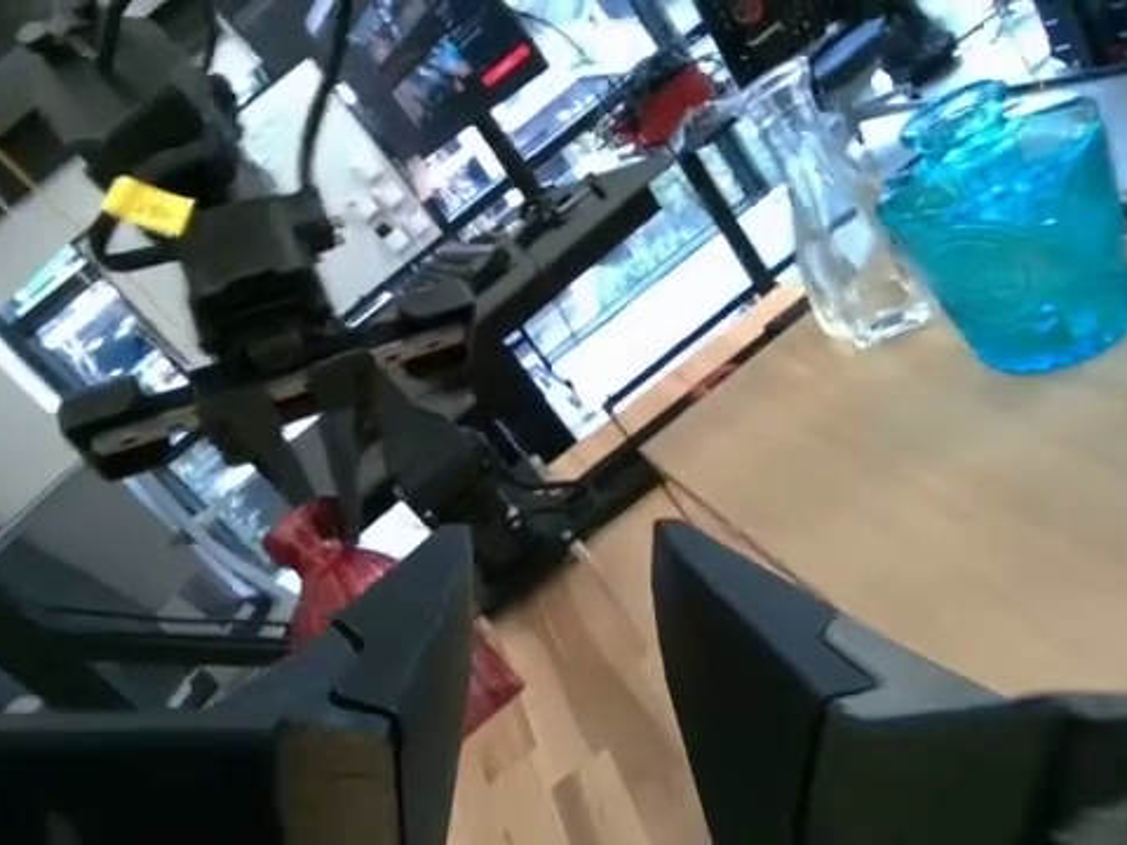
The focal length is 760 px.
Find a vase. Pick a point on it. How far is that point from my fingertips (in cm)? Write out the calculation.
Where the fingertips would meet: at (566, 553), depth ≈ 10.9 cm
Vase: at (1001, 210), depth ≈ 24.3 cm
Forward = object depth - fingertip depth = 24.3 - 10.9 = 13.4 cm
Right of the fingertips ≈ 15.4 cm
Down from the fingertips ≈ -8.7 cm
Distance = √(forward² + right² + down²) = √(13.4² + 15.4² + (-8.7)²) = 22.2 cm
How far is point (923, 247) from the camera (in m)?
0.267
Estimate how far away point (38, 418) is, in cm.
330.1
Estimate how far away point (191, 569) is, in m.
2.091
